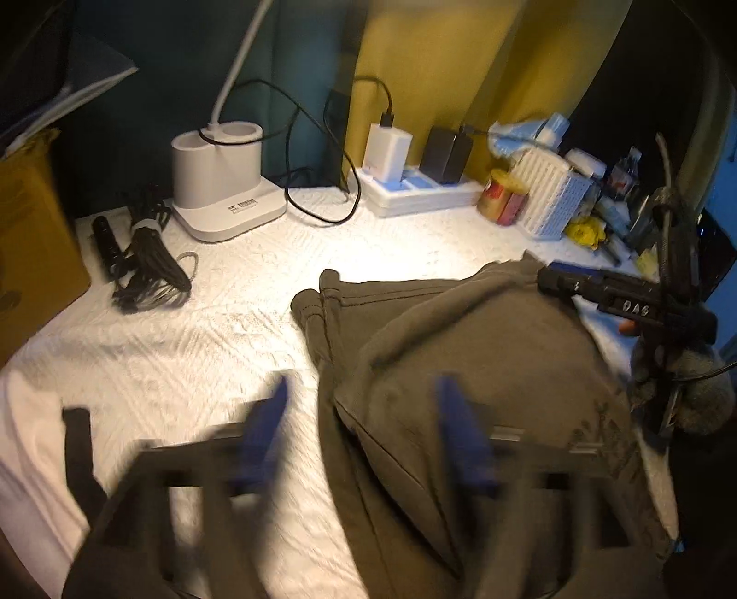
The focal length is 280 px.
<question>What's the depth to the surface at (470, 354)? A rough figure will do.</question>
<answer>0.16 m</answer>
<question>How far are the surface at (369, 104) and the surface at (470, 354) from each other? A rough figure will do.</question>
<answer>0.25 m</answer>
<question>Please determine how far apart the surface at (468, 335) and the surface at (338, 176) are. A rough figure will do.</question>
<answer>0.23 m</answer>
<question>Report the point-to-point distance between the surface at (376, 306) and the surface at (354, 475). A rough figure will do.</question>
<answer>0.11 m</answer>
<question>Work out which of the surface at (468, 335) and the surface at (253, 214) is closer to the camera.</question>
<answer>The surface at (468, 335)</answer>
